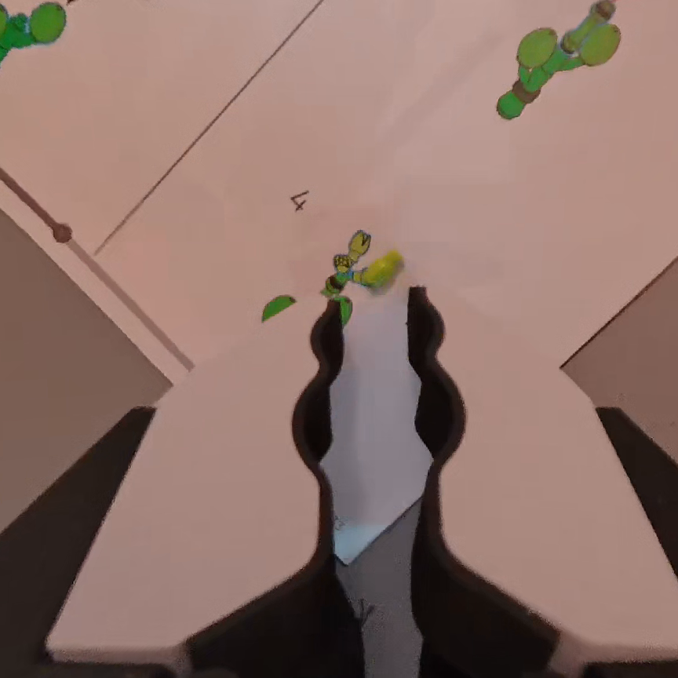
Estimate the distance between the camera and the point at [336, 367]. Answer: Approx. 12.0 cm.
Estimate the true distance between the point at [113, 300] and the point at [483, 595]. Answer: Approx. 12.3 cm.
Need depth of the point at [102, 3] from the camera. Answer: Approx. 15.5 cm.
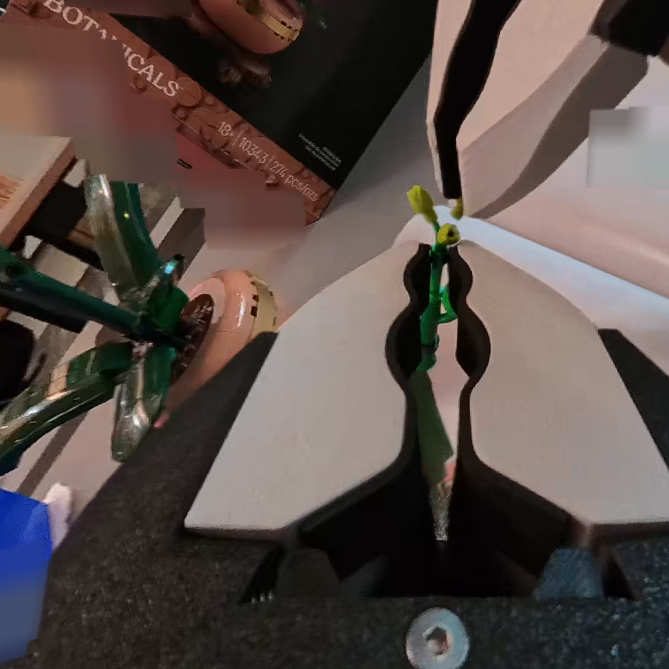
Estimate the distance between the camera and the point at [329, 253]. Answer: Approx. 33.4 cm.
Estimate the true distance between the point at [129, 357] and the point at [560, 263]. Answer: Approx. 17.9 cm.
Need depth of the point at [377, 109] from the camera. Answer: Approx. 35.2 cm.
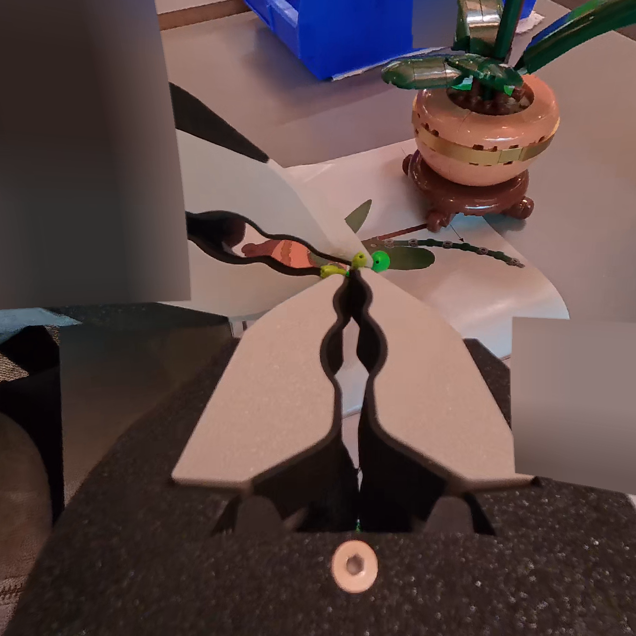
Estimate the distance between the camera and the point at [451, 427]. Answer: Approx. 7.0 cm.
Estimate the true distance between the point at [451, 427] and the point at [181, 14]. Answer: Approx. 56.8 cm.
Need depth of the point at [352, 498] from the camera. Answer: Approx. 16.6 cm.
